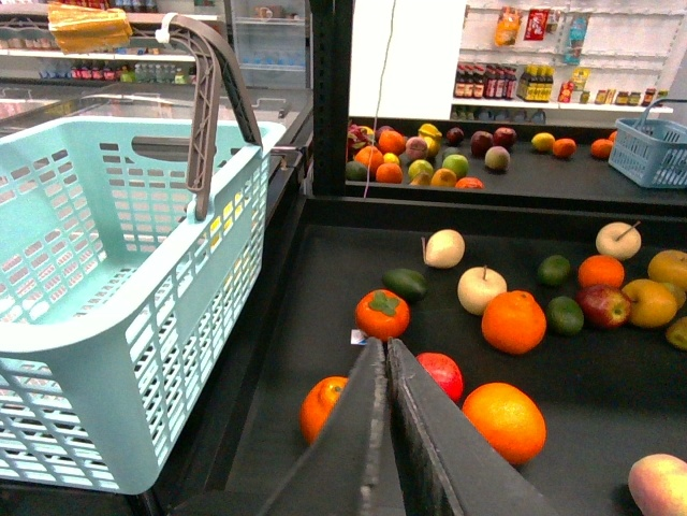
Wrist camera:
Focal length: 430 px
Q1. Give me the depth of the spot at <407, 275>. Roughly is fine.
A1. 78 centimeters.

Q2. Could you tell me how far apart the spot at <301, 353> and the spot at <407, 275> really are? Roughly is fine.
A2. 24 centimeters.

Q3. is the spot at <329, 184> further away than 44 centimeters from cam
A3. Yes.

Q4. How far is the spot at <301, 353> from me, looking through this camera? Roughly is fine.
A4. 67 centimeters.

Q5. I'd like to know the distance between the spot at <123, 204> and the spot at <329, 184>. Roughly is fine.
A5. 56 centimeters.

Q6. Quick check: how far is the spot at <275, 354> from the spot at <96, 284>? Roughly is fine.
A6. 27 centimeters.

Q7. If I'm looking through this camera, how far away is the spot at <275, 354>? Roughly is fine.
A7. 66 centimeters.

